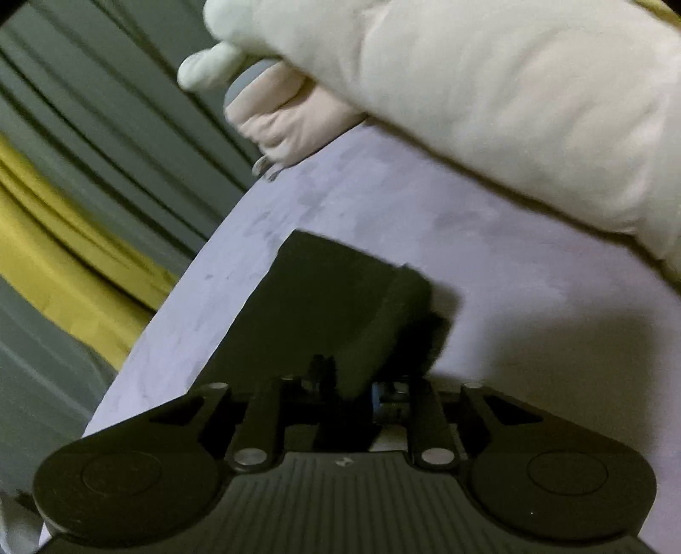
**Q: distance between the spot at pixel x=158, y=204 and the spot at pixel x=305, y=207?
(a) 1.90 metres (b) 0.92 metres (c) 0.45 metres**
(b)

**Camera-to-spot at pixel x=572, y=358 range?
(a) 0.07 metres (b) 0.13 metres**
(b)

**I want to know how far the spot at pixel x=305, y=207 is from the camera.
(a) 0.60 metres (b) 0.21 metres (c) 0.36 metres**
(c)

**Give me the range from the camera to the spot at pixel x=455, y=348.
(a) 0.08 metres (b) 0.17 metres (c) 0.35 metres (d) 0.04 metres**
(b)

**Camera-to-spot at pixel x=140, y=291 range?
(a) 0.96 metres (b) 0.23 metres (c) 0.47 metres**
(a)

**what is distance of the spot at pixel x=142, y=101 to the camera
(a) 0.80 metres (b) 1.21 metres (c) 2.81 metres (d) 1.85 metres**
(a)

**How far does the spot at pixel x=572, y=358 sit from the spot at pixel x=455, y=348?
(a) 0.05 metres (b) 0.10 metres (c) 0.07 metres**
(c)

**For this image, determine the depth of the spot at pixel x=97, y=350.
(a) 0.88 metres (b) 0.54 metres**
(a)

